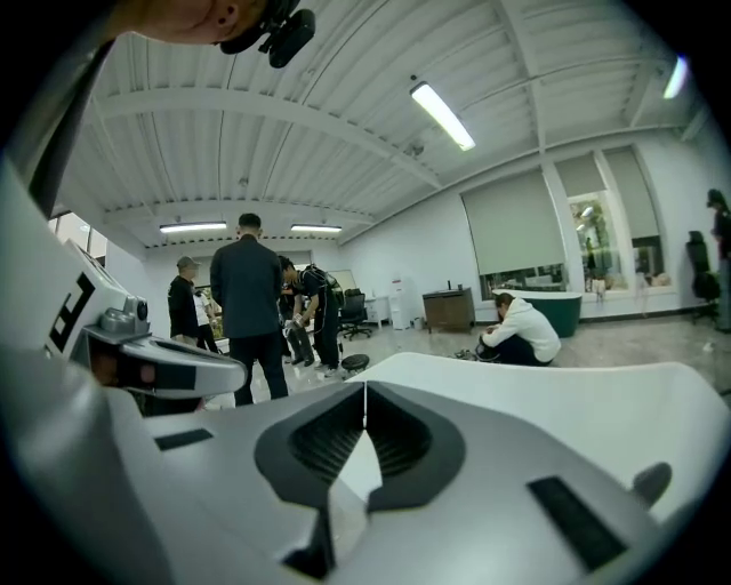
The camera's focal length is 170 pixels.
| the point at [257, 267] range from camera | 103 cm. |
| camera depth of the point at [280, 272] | 120 cm. |
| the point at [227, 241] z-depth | 355 cm. |
